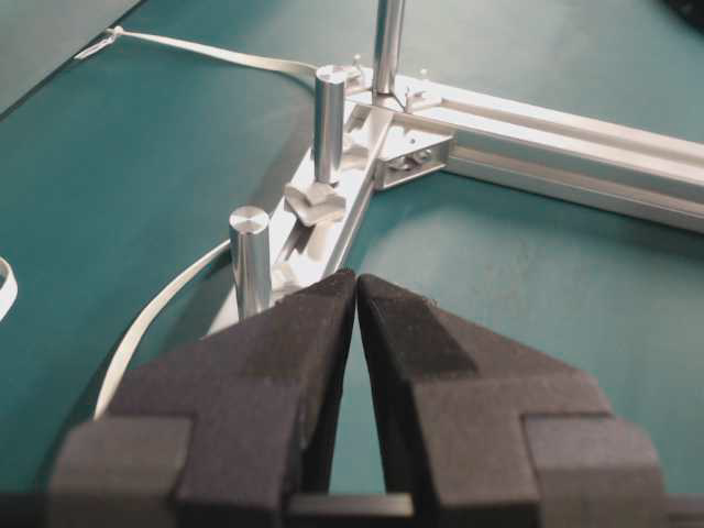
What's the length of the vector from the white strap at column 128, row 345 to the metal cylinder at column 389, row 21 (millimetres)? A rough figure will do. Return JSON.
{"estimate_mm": 185}
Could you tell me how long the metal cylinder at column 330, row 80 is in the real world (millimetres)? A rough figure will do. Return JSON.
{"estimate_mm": 49}
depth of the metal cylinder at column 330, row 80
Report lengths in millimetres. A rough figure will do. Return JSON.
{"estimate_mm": 275}
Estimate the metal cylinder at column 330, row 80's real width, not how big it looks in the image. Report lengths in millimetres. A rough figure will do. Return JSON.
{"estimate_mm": 11}
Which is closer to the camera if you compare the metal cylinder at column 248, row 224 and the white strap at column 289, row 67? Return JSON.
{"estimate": "metal cylinder"}
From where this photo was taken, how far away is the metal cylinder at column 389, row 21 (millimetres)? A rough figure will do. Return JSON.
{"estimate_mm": 323}
